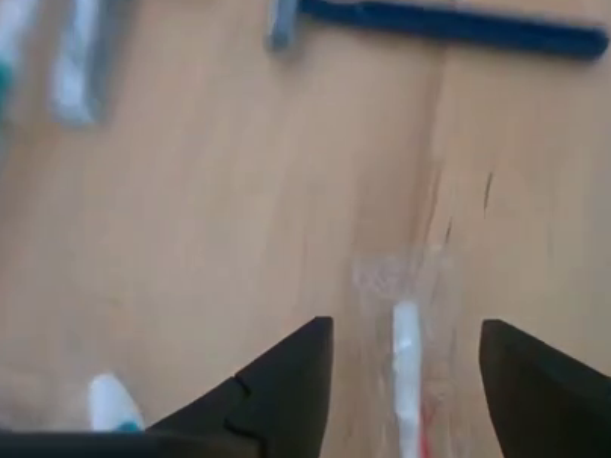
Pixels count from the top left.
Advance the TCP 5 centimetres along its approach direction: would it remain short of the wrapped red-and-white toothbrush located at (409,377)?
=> No
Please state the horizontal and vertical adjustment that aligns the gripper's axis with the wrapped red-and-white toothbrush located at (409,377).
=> 0.1 centimetres to the right / 3.0 centimetres down
